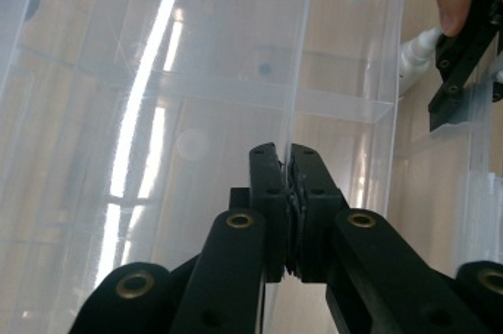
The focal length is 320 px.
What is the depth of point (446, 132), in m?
0.23
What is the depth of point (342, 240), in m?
0.07
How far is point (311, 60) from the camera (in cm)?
31.6
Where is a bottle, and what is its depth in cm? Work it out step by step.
Location: (417, 49)
Endpoints: (400, 55), (428, 65)
Apparent span = sqrt((428 - 400)^2 + (65 - 55)^2) = 30 px
Real span: about 2.3 cm
Depth = focal length * real span / apparent span = 320 * 2.3 / 30 = 24.5 cm
